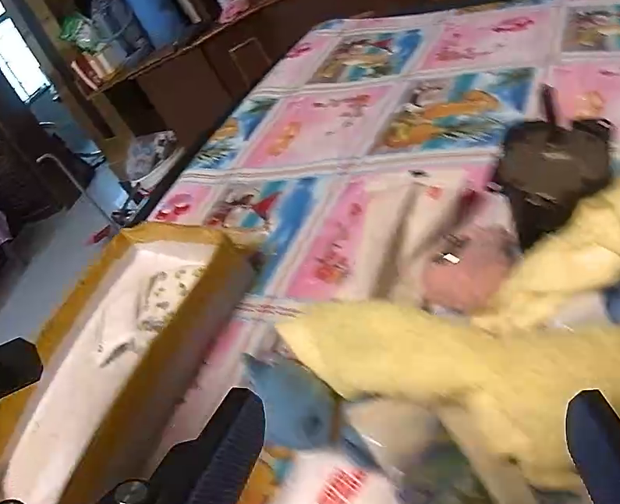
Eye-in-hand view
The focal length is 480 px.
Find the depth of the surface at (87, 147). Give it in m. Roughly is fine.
3.8m

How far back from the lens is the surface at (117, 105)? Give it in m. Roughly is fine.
2.1m

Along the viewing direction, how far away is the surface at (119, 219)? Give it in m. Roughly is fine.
2.3m

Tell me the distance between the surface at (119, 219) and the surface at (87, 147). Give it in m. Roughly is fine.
2.0m

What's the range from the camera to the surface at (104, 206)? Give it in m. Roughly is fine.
2.9m

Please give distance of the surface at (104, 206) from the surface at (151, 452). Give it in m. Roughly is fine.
3.0m

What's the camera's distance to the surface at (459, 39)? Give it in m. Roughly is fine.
0.5m

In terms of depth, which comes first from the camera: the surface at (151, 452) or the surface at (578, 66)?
the surface at (151, 452)

